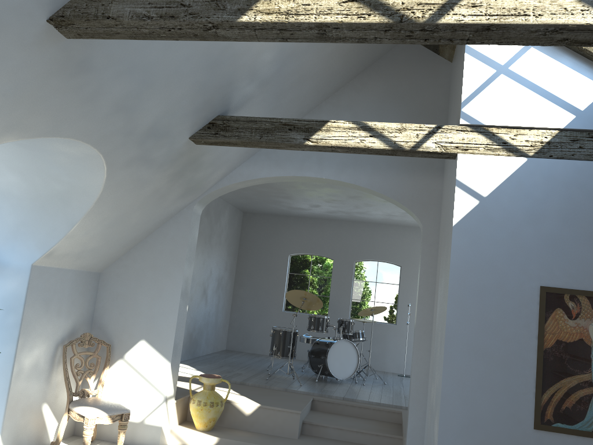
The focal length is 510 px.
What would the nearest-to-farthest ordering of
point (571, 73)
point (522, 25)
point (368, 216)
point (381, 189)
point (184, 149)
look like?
point (522, 25) < point (571, 73) < point (184, 149) < point (381, 189) < point (368, 216)

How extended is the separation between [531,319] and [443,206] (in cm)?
153

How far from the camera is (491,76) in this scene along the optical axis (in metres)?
4.23

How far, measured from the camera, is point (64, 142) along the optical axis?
3820 mm

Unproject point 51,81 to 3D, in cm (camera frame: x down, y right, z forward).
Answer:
(-85, -148, 311)

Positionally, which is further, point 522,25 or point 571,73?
point 571,73

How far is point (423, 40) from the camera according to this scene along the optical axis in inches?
98.4

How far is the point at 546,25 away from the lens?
225 cm

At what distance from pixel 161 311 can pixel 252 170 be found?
1.89 meters

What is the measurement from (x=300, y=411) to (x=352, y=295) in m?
4.78

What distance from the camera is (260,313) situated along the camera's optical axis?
1079 cm

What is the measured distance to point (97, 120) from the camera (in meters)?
3.67

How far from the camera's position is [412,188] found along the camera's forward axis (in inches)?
215

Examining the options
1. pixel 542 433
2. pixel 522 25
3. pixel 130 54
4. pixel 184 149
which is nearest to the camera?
pixel 522 25

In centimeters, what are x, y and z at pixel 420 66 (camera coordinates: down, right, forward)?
(-172, 136, 566)

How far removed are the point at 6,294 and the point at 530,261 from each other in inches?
182

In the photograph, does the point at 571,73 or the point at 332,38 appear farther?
the point at 571,73

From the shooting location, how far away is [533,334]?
12.7 feet

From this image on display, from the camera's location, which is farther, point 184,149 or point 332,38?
point 184,149

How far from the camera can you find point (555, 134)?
4.08 metres

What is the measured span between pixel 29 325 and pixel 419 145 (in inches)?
155

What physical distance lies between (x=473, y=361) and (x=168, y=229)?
3591 mm

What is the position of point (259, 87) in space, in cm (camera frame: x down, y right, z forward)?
(-123, -34, 468)
